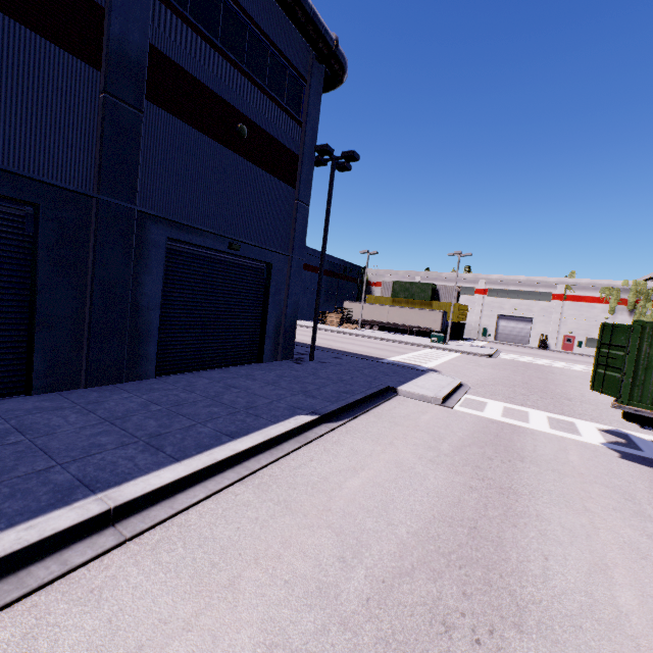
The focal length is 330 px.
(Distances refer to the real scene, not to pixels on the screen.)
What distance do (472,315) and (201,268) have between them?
53630 millimetres

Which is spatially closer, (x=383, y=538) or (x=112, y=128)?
(x=383, y=538)

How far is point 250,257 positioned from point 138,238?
4.44 metres

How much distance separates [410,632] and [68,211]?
33.6 ft

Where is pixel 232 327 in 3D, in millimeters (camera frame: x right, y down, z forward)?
(-3817, 21, 13203)

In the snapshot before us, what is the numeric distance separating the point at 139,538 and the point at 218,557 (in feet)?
3.49

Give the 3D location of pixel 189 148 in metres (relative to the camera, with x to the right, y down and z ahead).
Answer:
(-4.31, -5.59, 10.26)

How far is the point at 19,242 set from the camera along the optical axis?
7.45 m

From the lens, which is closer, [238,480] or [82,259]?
[238,480]

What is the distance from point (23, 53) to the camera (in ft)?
22.5

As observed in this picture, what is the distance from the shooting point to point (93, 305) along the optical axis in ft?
27.5

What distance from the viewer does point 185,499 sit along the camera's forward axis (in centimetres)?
481

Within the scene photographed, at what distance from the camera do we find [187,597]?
3369 millimetres

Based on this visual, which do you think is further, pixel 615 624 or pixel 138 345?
pixel 138 345

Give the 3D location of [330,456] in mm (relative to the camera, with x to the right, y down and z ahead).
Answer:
(75, 2728, 6848)

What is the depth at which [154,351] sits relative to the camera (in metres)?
10.2

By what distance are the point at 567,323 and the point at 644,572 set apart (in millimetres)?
55442

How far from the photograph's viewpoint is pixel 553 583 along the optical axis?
13.5 feet

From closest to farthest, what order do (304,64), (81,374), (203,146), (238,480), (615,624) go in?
(615,624) < (238,480) < (81,374) < (203,146) < (304,64)

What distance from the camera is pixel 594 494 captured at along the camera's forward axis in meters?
6.54

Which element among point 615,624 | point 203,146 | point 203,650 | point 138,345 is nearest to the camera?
point 203,650

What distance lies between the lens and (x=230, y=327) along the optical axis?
13.1m

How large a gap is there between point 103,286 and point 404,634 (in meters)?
9.40
